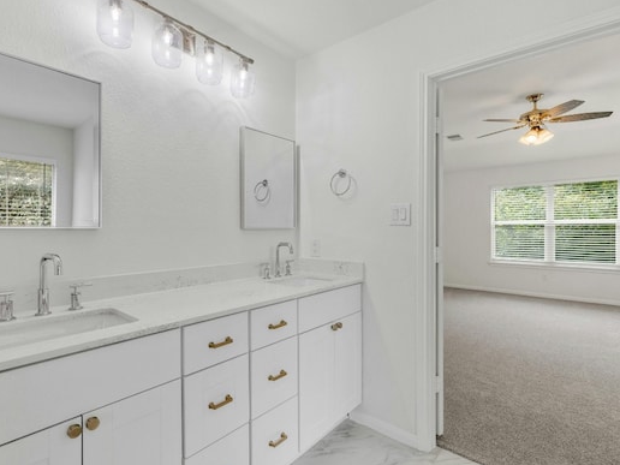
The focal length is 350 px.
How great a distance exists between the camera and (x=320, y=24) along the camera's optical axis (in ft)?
7.32

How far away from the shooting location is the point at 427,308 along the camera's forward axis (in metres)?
2.05

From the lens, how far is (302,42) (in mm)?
2442

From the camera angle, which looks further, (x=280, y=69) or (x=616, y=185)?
(x=616, y=185)

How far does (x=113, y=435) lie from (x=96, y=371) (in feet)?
0.72

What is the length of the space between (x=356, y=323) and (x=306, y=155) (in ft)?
4.10

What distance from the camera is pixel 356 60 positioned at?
2.36 meters

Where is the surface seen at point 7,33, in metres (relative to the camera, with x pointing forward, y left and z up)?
(1.35, 1.20, 0.79)

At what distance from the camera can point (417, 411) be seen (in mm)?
2080

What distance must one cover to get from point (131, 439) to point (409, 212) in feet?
5.64

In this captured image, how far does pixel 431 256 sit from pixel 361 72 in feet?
4.18

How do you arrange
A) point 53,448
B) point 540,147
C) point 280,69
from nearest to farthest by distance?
1. point 53,448
2. point 280,69
3. point 540,147

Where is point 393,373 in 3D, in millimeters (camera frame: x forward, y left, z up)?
(2187, -508, -861)

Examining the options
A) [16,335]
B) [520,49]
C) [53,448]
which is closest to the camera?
[53,448]

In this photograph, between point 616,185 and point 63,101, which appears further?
point 616,185

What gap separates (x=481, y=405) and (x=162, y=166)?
2.62 meters

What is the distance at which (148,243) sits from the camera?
1.79 m

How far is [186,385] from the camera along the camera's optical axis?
1.29 m

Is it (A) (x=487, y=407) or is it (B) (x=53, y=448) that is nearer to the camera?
(B) (x=53, y=448)

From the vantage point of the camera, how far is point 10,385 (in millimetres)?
894

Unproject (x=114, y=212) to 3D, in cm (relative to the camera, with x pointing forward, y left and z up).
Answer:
(166, 94, 10)

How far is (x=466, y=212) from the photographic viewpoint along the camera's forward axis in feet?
23.6

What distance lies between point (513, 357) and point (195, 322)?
3.31 m
